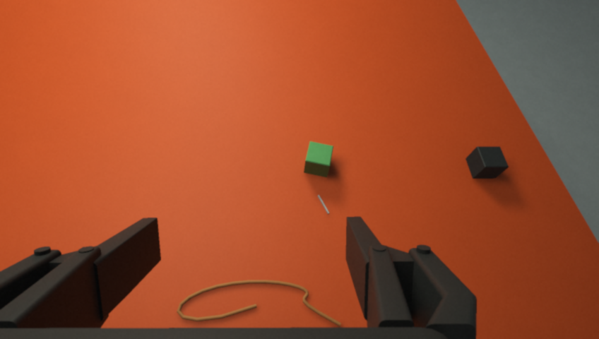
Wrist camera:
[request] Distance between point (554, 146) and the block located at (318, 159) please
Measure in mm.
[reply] 1854
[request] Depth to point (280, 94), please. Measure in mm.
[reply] 577
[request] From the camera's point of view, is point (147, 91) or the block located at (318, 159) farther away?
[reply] point (147, 91)
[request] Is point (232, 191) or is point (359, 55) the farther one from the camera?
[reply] point (359, 55)
